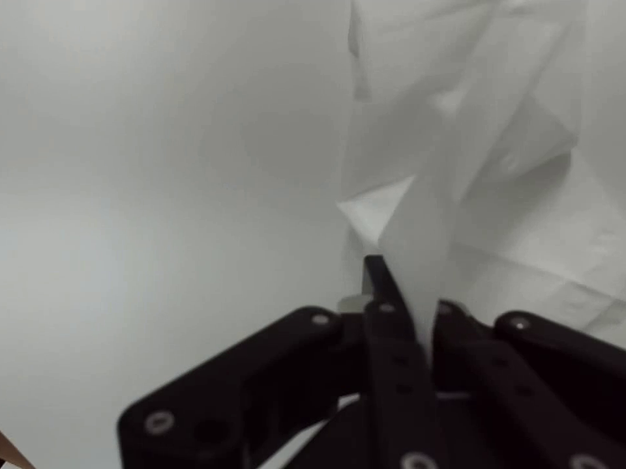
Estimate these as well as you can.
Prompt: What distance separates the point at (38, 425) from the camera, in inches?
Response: About 12 inches

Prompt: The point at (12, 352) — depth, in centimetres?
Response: About 29 centimetres

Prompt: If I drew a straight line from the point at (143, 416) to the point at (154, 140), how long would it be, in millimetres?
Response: About 156 millimetres

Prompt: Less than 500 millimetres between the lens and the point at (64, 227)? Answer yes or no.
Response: Yes

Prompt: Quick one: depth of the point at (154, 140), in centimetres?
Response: About 22 centimetres

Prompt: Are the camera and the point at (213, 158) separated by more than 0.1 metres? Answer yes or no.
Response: Yes

